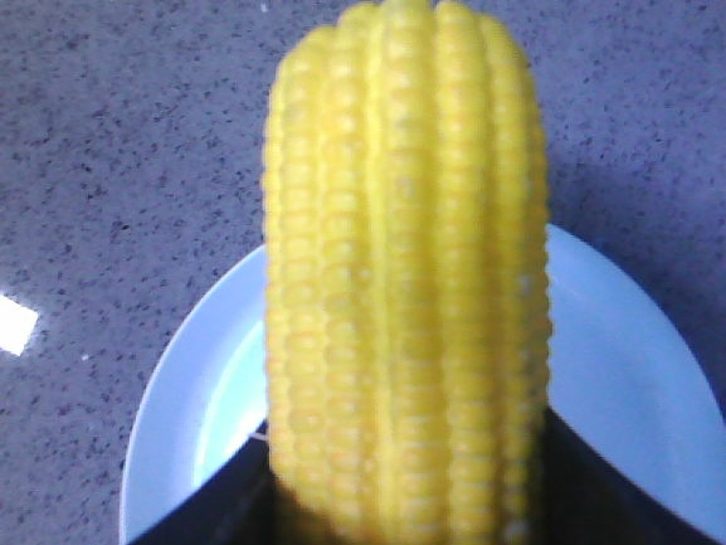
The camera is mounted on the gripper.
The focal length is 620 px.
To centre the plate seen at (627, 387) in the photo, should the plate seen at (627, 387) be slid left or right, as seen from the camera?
left
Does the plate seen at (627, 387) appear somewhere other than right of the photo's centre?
no
